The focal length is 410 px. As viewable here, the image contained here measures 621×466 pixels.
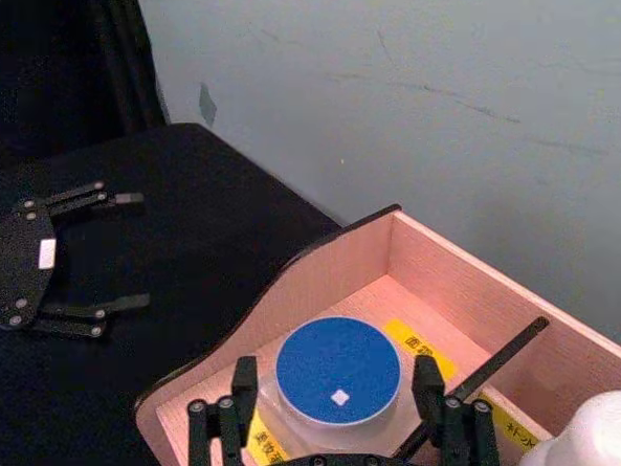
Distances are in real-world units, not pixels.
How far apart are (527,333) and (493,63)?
0.177 metres

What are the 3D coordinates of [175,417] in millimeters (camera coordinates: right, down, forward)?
(-71, 97, 215)

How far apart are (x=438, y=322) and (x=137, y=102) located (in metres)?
0.768

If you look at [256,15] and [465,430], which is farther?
[256,15]

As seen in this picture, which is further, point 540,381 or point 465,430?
point 540,381

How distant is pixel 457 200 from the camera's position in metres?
0.339

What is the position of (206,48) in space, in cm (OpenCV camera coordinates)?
(-14.8, -26.4, 59.4)

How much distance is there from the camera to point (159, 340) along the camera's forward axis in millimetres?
359

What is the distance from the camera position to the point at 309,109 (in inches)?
17.88

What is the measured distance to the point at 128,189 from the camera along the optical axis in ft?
1.853

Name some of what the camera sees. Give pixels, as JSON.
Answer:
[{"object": "blue-lidded watermelon frost", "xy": [337, 373]}]

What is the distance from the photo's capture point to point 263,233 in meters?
0.478

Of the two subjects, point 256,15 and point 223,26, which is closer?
point 256,15

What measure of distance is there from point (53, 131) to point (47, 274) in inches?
25.32

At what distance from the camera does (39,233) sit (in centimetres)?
25.0

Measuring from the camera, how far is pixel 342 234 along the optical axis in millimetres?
244

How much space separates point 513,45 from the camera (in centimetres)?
25.3

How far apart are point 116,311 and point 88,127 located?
2.231 feet
